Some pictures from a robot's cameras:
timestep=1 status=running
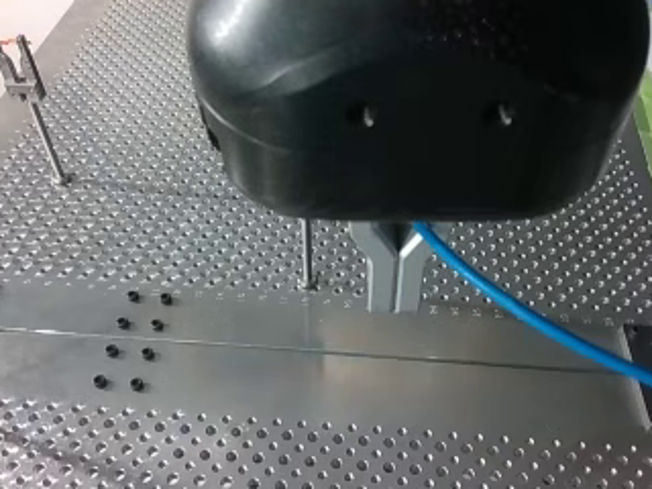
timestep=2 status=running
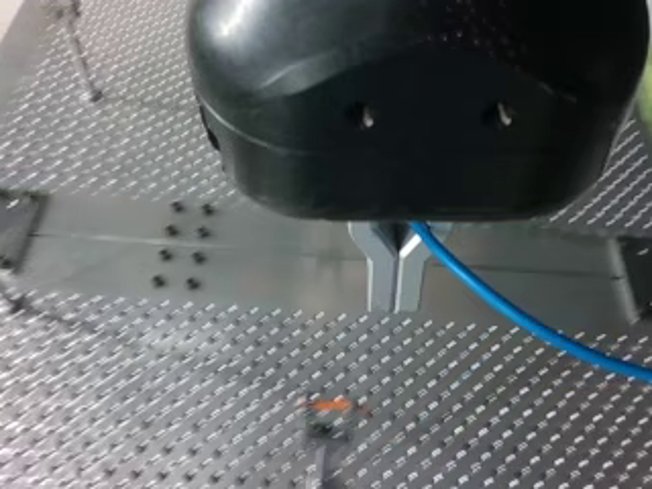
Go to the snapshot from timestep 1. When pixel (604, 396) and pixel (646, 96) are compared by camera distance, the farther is pixel (646, 96).
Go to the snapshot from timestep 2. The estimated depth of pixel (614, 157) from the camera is 713 millimetres.
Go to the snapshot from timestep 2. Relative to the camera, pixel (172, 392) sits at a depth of 516 millimetres.
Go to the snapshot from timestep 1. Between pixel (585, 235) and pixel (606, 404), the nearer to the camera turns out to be pixel (606, 404).
